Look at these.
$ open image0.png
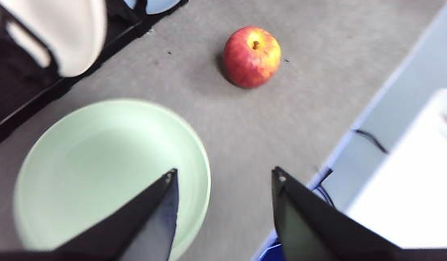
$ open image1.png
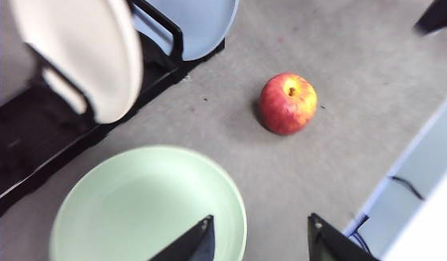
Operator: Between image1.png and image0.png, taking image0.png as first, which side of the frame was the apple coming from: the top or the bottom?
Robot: the top
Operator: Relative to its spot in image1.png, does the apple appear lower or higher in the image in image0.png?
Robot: higher
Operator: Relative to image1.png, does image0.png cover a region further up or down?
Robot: down
